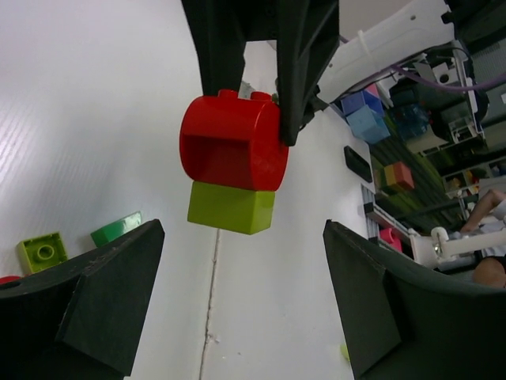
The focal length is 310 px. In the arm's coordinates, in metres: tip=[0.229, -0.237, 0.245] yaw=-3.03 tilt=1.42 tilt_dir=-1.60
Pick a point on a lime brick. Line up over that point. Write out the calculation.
Lime brick: pixel (232, 209)
Where the gripper would land: (242, 229)
Error right in the image: about -0.015 m
Error up in the image: about 0.002 m
Image right, in the arm's axes = (cos(yaw), sin(yaw)) = (cos(-3.03), sin(-3.03)) = (-0.994, -0.111)
Image up, in the arm's axes = (-sin(yaw), cos(yaw)) = (0.111, -0.994)
Move = error right * image right + error up * image up = -0.015 * (-0.994, -0.111) + 0.002 * (0.111, -0.994) = (0.015, 0.000) m
Goal = tip + move = (0.229, -0.237) + (0.015, 0.000) = (0.244, -0.237) m
Length of the move = sqrt(0.015^2 + 0.000^2) = 0.015 m
Lined up already (within 0.02 m)? 0.015 < 0.02, so yes
